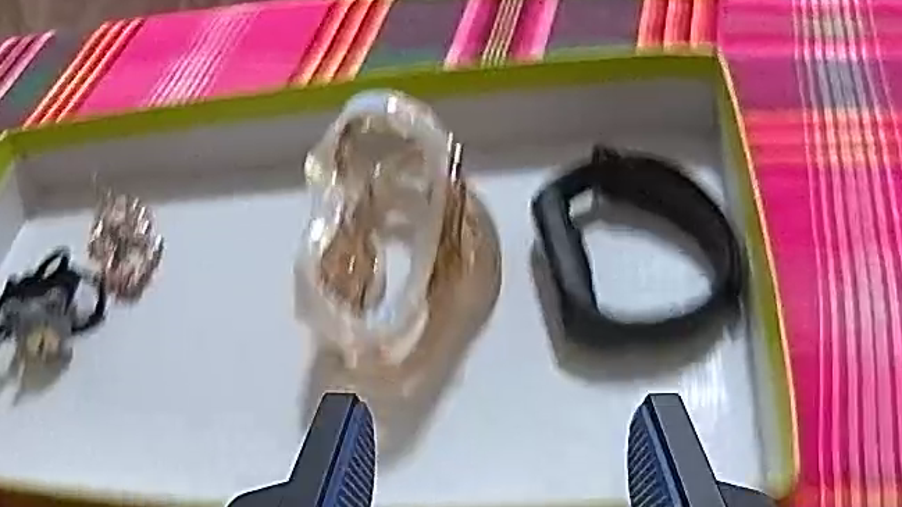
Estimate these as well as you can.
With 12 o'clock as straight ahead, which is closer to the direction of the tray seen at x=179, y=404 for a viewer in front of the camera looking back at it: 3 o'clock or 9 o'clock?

3 o'clock.

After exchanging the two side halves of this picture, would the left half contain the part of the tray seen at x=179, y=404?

No.

